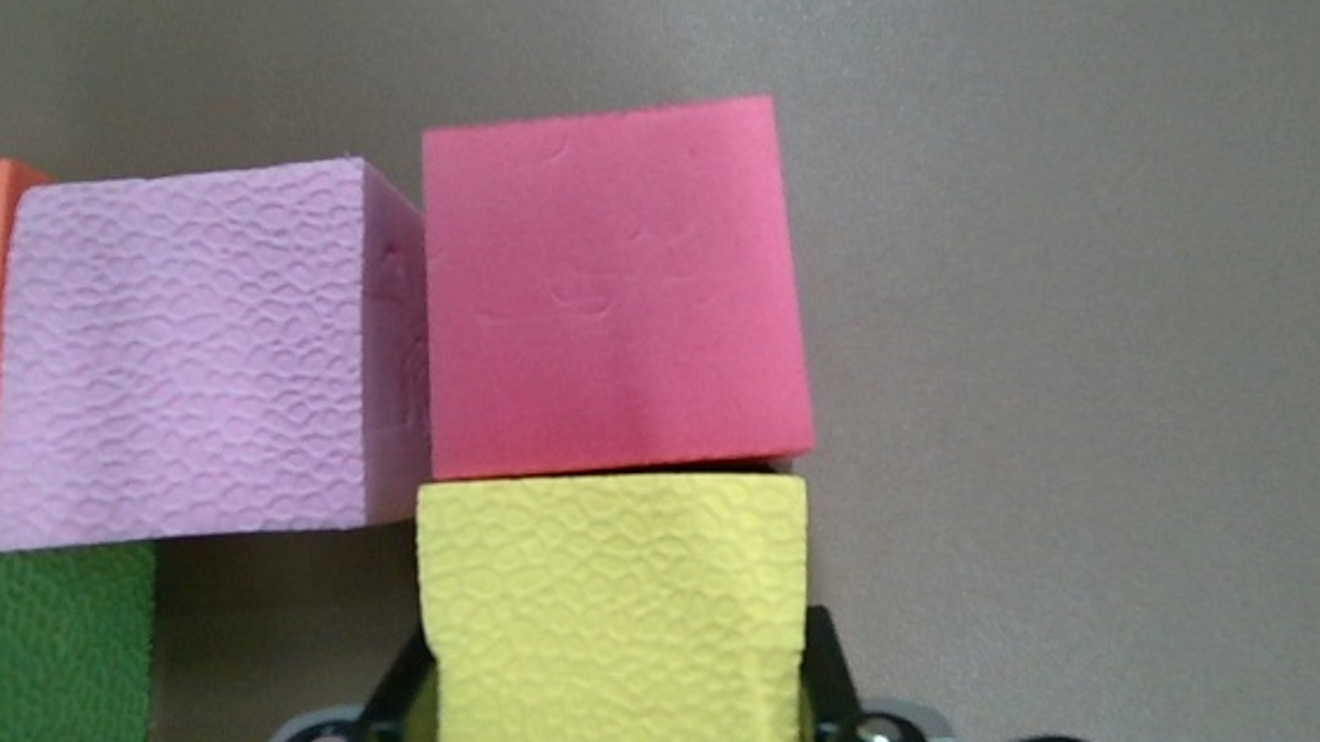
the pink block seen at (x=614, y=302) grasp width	2.3 inches
